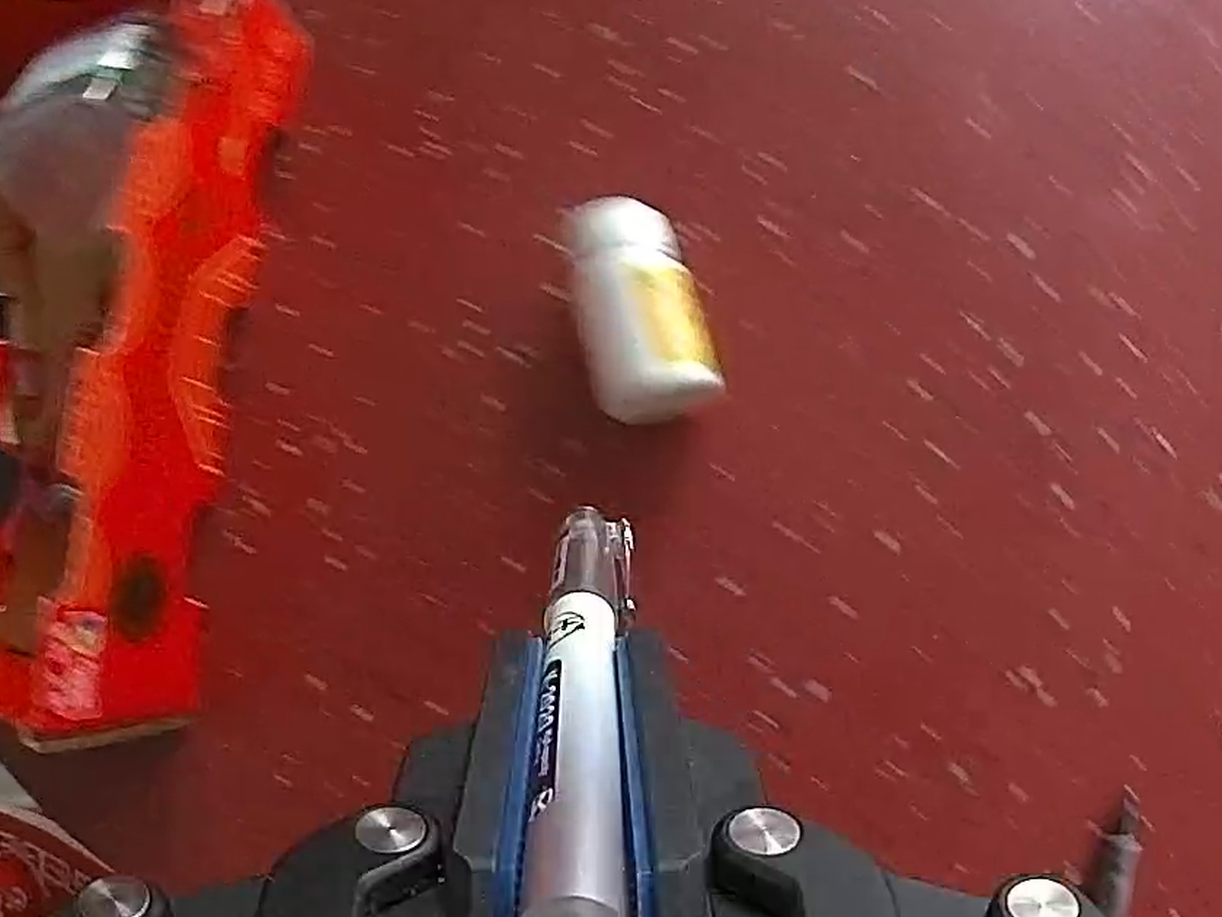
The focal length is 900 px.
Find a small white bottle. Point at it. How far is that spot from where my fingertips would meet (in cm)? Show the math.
Where the fingertips would meet: pixel (584, 671), depth: about 12.9 cm
Small white bottle: pixel (648, 352), depth: about 25.9 cm
Ahead = object depth - fingertip depth = 25.9 - 12.9 = 13.0 cm
Right of the fingertips: about 1.9 cm
Down from the fingertips: about -5.7 cm
Distance = sqrt(ahead^2 + right^2 + down^2) = sqrt(13.0^2 + 1.9^2 + (-5.7)^2) = 14.3 cm
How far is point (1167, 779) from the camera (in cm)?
22.8
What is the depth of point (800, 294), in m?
0.287
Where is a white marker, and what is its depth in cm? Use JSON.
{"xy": [575, 839], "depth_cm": 8.0}
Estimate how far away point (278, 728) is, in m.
0.300
